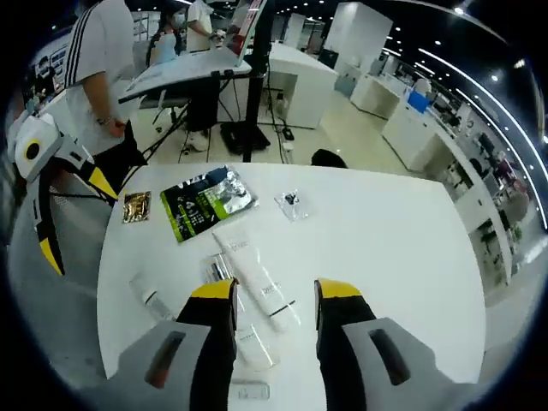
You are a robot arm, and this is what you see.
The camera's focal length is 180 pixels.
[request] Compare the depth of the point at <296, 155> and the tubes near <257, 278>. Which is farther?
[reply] the point at <296, 155>
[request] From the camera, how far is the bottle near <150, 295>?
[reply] 19.2 cm
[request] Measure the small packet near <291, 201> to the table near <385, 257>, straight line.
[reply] 22.9 cm
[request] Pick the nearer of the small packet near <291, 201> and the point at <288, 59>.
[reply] the small packet near <291, 201>
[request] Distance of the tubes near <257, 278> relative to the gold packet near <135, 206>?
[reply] 25.9 cm
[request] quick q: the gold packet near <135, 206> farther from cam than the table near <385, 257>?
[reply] no
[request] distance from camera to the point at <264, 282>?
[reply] 24.8 cm
